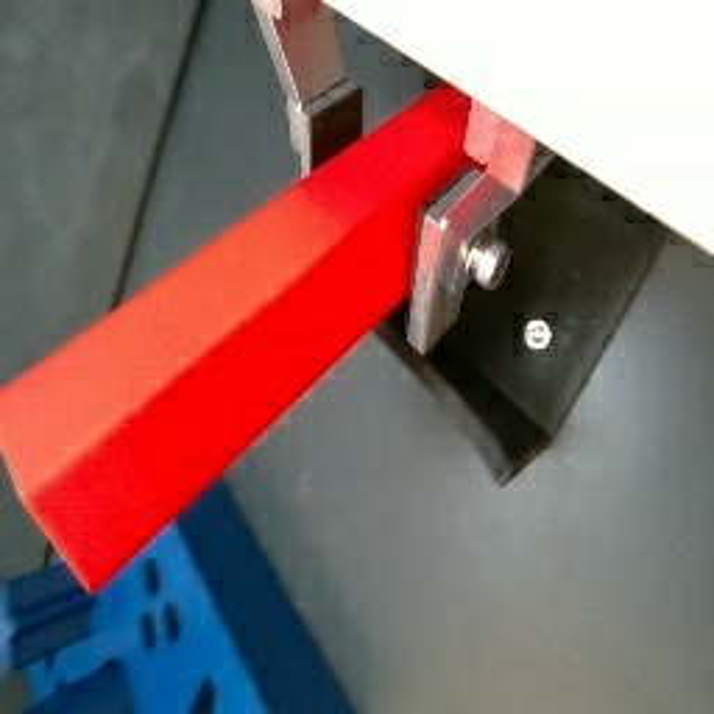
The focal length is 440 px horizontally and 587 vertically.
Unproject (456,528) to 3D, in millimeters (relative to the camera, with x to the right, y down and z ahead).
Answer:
(53, 63, 216)

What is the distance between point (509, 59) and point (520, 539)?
0.170m

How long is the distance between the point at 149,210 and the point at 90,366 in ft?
1.012

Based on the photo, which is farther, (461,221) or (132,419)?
(461,221)

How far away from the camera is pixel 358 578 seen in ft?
0.812

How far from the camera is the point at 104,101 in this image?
13.14 inches

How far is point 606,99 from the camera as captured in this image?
61 millimetres

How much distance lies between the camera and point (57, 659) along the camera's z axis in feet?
1.138

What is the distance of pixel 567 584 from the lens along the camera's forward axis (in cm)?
18.8

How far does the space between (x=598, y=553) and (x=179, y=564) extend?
0.724 ft

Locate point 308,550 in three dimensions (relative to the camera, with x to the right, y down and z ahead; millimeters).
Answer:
(-25, 88, 268)

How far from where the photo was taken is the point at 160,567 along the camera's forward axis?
269mm

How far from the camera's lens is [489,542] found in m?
0.207

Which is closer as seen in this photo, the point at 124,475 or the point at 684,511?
the point at 124,475

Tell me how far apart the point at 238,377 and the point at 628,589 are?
171 mm

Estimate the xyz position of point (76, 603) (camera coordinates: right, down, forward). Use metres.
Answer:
(-0.190, 0.128, 0.303)

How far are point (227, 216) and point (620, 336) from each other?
0.820 ft

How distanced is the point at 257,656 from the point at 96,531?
172mm

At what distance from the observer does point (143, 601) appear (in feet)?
0.914

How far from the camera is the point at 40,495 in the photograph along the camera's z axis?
0.081 metres

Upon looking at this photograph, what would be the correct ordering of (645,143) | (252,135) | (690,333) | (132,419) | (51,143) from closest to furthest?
(645,143) < (132,419) < (690,333) < (252,135) < (51,143)

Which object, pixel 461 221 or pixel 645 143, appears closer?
pixel 645 143

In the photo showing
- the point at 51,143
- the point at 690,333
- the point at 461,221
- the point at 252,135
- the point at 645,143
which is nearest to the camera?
the point at 645,143
